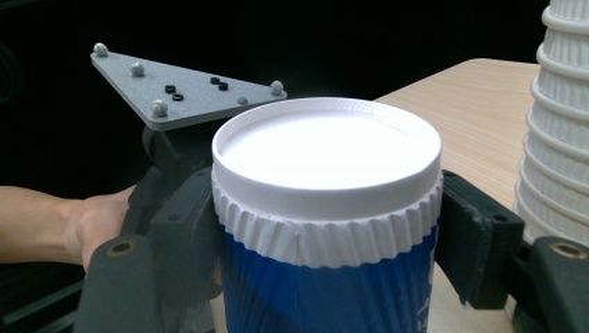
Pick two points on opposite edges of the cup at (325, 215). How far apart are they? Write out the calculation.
Physical span ≈ 5.3 cm
Opposite edges: (218, 215), (438, 215)
Span in the image = 438 - 218 = 220 px
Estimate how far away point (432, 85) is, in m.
0.529
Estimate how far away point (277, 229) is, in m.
0.062
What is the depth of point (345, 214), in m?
0.060
